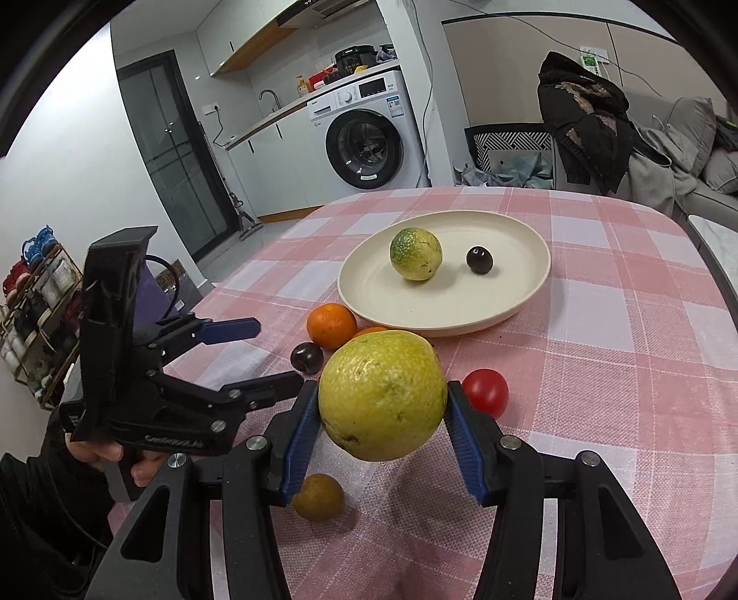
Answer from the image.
Q1. Find the large yellow citrus and give the pixel. (Use "null" if it's out of view.)
A1. [383, 395]

Q2. Where in the image can you see a small yellow-brown fruit? (Use "null" if it's out of view.)
A2. [318, 497]

